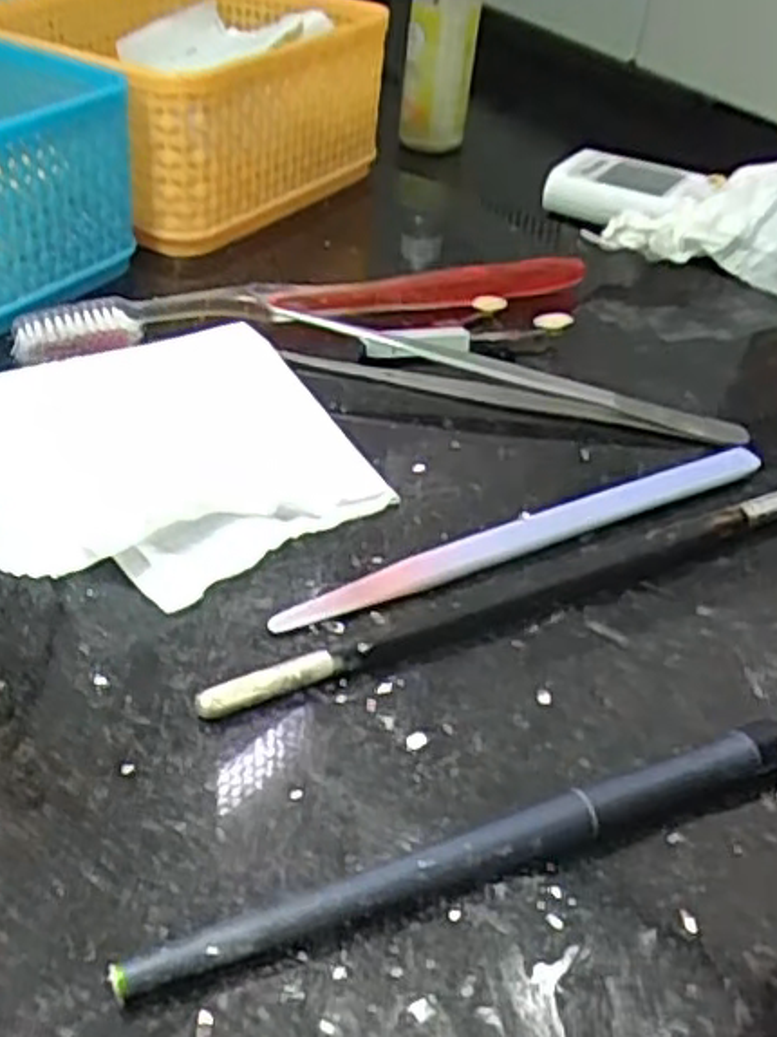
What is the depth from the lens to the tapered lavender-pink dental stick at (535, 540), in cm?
24.7
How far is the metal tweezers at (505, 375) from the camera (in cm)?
29.5
